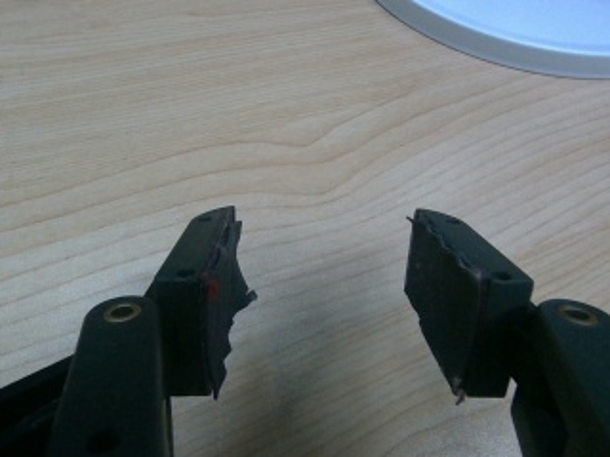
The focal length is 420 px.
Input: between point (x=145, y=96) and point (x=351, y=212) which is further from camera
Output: point (x=145, y=96)
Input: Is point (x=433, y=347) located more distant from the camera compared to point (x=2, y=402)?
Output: yes
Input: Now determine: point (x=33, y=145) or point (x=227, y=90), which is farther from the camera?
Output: point (x=227, y=90)
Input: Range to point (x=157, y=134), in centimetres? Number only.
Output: 16.8
